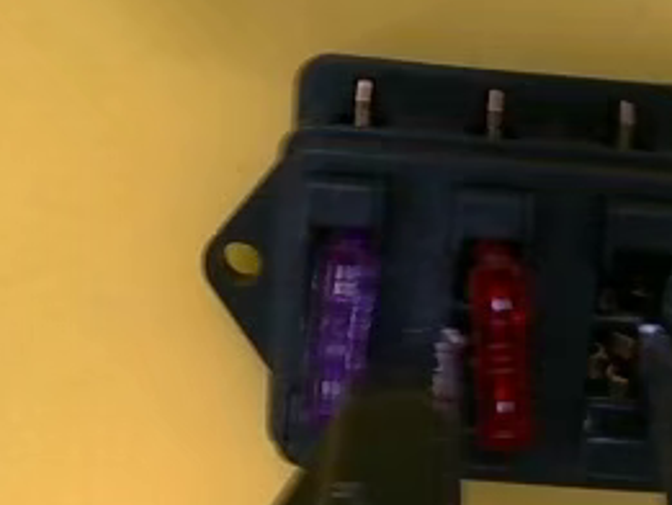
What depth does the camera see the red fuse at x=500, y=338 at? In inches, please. 3.9 in.
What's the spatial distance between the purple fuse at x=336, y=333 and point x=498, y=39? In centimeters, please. 4.1 cm.
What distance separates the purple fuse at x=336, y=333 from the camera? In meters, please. 0.101 m.
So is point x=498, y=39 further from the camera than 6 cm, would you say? Yes.
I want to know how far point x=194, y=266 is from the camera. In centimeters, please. 11.9 cm.
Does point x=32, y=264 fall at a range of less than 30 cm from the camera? Yes.
